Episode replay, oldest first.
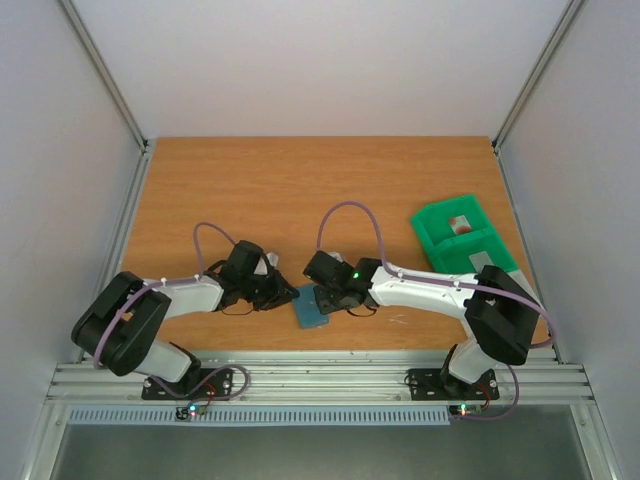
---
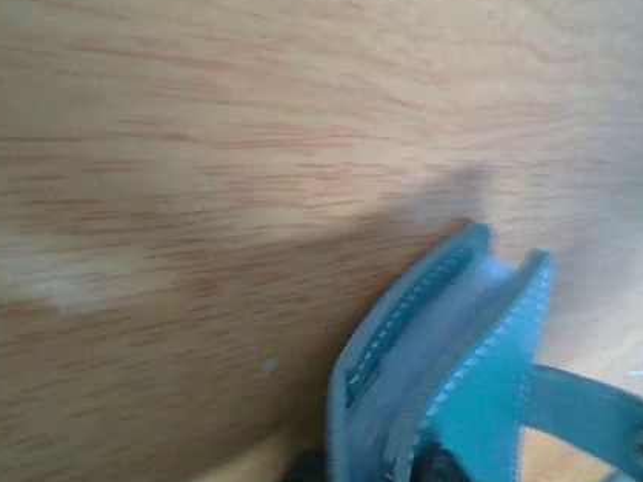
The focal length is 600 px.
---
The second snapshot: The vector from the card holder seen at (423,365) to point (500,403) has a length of 0.9 inches.
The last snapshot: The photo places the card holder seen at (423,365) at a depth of 4.2 inches.
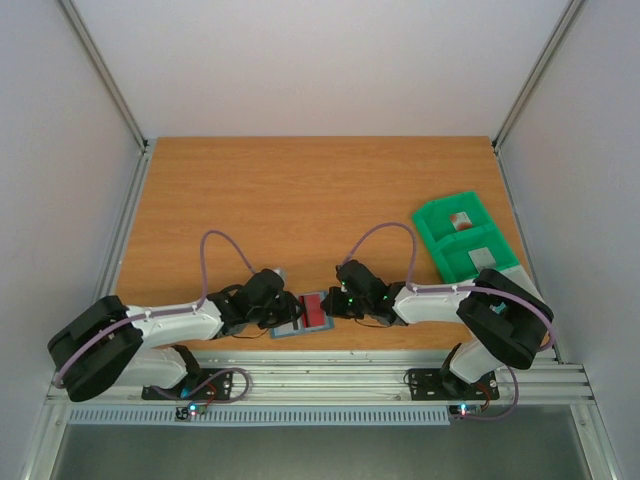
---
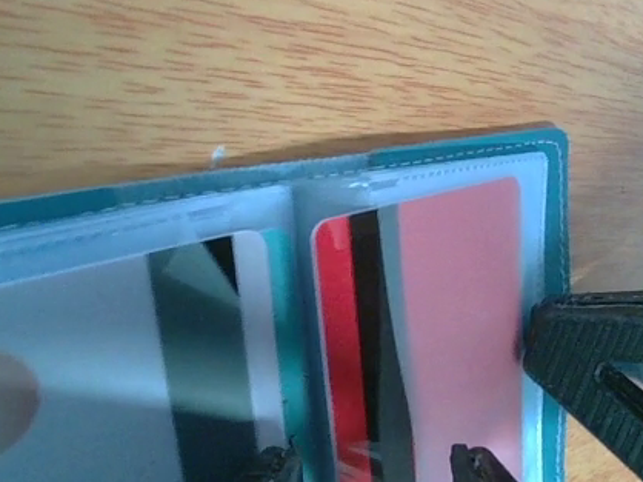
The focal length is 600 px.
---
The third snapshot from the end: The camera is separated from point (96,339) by 3.0 inches.
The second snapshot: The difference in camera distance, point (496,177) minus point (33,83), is 2.7 inches.
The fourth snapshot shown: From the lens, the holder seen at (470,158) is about 4.6 inches away.
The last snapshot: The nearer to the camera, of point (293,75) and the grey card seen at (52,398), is the grey card seen at (52,398).
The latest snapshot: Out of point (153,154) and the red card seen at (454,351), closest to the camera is point (153,154).
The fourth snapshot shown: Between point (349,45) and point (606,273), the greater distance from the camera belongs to point (606,273).
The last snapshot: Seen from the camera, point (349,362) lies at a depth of 3.9 inches.
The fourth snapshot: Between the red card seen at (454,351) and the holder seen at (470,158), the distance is 1.5 inches.
